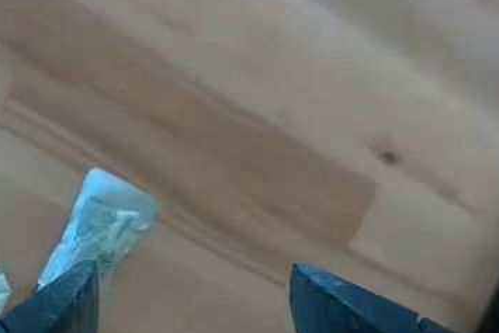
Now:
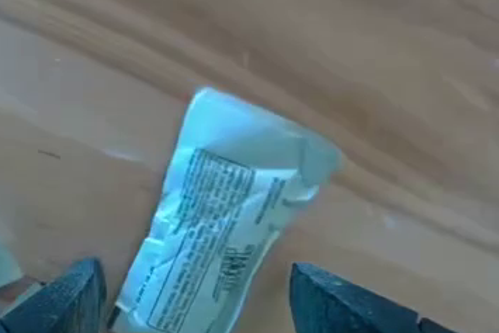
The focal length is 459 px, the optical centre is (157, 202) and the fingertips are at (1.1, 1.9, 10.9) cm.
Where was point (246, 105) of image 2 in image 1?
[116, 178]
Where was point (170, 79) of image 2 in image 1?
[78, 161]
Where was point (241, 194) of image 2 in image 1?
[109, 222]
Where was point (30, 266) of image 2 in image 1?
out of view
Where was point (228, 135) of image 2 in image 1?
[105, 191]
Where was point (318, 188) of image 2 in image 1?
[149, 223]
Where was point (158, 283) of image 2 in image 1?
[62, 268]
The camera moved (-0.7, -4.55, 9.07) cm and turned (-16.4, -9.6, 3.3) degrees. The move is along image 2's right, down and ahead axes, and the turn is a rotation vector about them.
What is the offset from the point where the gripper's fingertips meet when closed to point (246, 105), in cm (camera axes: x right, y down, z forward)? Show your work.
In image 1: (116, 178)
Lens distortion: small
Without the rotation = (116, 178) rotated by (16.4, 9.6, -3.3) degrees = (188, 41)
Disparity in y = 41 − 105 = -64 px
Pixels from centre = 41 − 202 = -161 px
Depth = (focal length × move down − pixels from centre × move ahead) / disparity = (459 × (-4.55) − (-161) × 9.07) / (-64) = (-2088.45 − (-1460.27)) / (-64) = -628.18 / (-64) = 9.8 cm
Right of the camera = (x − centre x) × depth / focal length = (246 − 157) × 9.8 / 459 = 1.9 cm
Down from the camera = (y − centre y) × depth / focal length = (105 − 202) × 9.8 / 459 = -2.1 cm
Offset = (right, down, depth) − fingertips = (1.9, -2.1, 9.8) − (1.1, 1.9, 10.9) = (0.8, -4.0, -1.1) cm
Between the fingers? no
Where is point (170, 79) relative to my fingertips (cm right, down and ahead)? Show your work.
In image 1: (78, 161)
Lens distortion: small
Without the rotation = (78, 161) rotated by (16.4, 9.6, -3.3) degrees = (147, 25)
Disparity in y = 25 − 79 = -54 px
Pixels from centre = 25 − 202 = -177 px
Depth = (focal length × move down − pixels from centre × move ahead) / disparity = (459 × (-4.55) − (-177) × 9.07) / (-54) = (-2088.45 − (-1605.39)) / (-54) = -483.06 / (-54) = 8.9 cm
Right of the camera = (x − centre x) × depth / focal length = (170 − 157) × 8.9 / 459 = 0.3 cm
Down from the camera = (y − centre y) × depth / focal length = (79 − 202) × 8.9 / 459 = -2.4 cm
Offset = (right, down, depth) − fingertips = (0.3, -2.4, 8.9) − (1.1, 1.9, 10.9) = (-0.8, -4.3, -2.0) cm
Between the fingers? no
